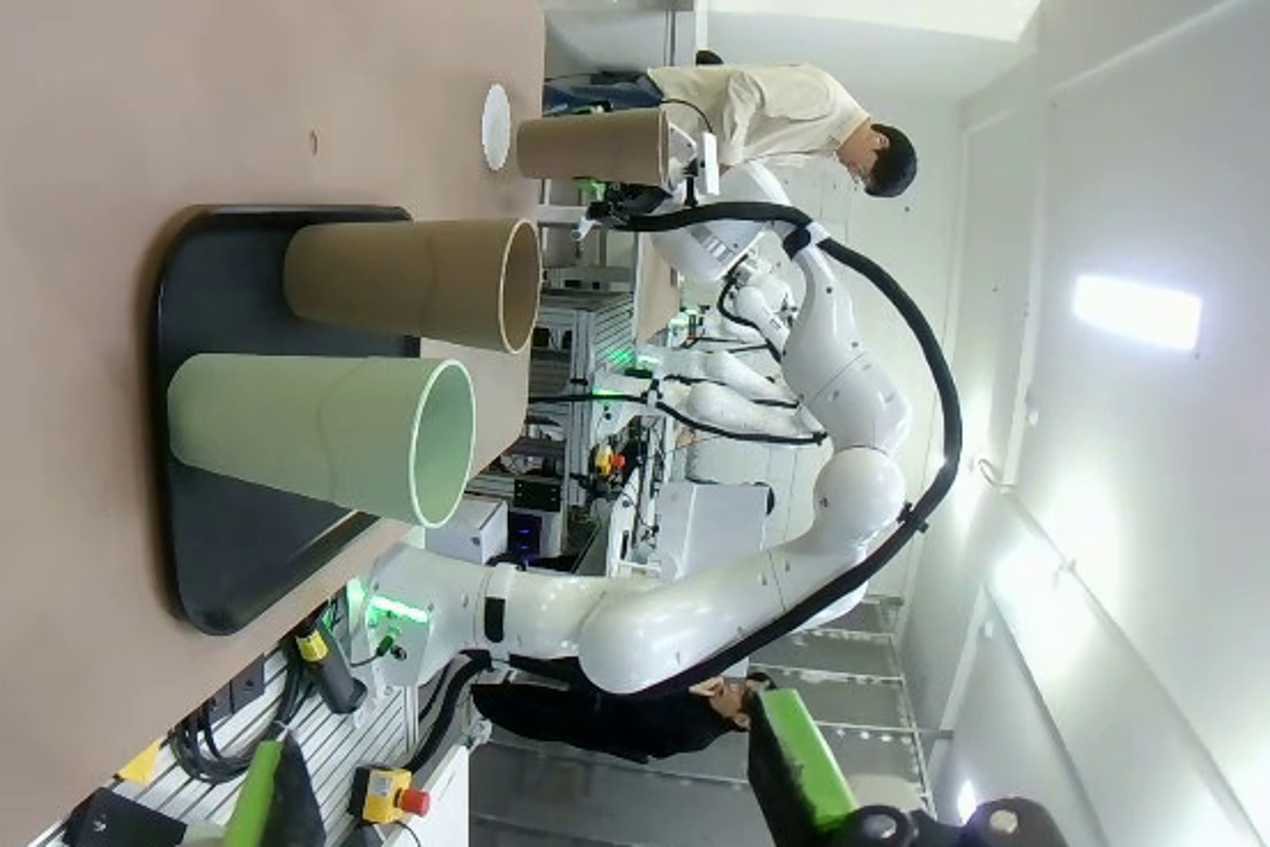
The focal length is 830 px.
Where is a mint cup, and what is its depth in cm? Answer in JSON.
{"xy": [354, 434], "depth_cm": 38.2}
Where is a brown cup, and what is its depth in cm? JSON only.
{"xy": [446, 281], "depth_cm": 47.9}
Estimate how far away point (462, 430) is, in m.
0.454
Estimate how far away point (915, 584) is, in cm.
463.3
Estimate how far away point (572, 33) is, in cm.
392.6
